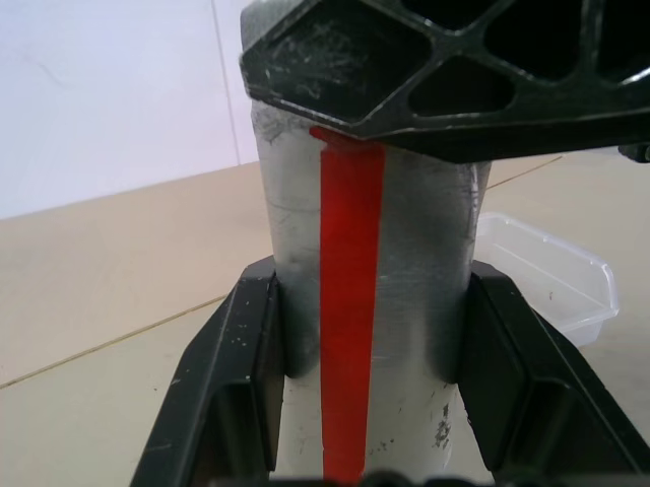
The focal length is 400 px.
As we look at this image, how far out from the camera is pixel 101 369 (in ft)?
0.735

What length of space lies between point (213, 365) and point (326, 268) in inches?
0.93

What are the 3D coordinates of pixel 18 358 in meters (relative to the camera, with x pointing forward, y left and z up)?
(0.230, 0.178, -0.066)

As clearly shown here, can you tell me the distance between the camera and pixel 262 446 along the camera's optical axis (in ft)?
0.217

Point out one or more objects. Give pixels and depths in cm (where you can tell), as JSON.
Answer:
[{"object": "clear shallow box", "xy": [553, 270]}, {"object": "jar", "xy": [406, 244], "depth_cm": 6.5}]

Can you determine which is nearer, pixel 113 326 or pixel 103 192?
pixel 113 326

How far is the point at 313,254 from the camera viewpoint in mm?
69

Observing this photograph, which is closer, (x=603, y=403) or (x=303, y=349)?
(x=603, y=403)

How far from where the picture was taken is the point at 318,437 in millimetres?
88

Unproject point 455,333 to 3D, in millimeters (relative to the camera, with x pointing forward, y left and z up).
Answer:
(80, -26, -18)

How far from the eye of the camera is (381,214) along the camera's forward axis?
2.49 inches

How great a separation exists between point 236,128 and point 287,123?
622mm

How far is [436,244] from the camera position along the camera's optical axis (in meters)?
0.067

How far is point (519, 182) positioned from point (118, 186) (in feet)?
1.748

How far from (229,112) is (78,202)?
255 mm

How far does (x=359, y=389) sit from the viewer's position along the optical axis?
0.256ft

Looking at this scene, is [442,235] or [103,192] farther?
[103,192]

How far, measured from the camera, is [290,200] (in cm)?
6.8
